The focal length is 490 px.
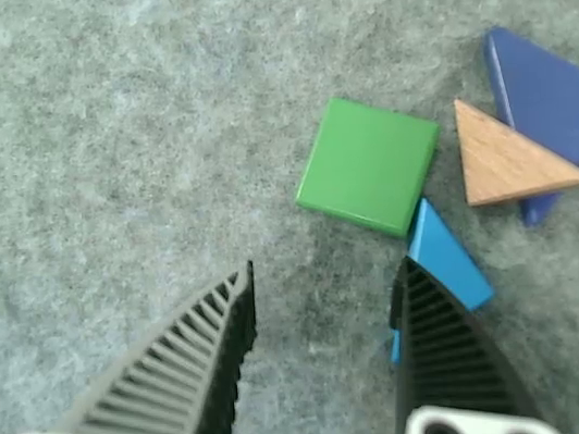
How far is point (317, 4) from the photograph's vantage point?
0.156 meters

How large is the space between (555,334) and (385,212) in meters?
0.056

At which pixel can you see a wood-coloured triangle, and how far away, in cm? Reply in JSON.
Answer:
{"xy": [505, 159], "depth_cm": 12.6}

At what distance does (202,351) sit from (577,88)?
120 millimetres

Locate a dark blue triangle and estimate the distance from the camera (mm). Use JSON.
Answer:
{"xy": [553, 94], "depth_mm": 135}

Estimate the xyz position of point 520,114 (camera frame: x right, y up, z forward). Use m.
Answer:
(0.063, 0.028, 0.135)

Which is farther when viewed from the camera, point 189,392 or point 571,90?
point 571,90

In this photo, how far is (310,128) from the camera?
149 mm

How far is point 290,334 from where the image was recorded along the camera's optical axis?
137 mm

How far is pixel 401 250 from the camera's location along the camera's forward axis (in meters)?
0.139

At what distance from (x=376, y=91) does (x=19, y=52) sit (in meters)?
0.116

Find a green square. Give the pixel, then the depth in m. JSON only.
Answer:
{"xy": [368, 166], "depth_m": 0.135}

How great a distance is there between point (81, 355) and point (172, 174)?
0.057m

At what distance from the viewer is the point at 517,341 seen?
0.132 m

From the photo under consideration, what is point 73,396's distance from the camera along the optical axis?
139mm

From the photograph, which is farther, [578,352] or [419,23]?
[419,23]

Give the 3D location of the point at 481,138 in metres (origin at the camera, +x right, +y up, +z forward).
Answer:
(0.051, 0.021, 0.131)

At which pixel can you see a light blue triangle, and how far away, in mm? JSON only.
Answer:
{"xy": [448, 264], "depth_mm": 127}

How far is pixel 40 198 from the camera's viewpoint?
153 mm

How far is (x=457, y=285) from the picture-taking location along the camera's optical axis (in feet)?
0.412

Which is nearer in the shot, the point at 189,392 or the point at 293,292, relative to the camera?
the point at 189,392
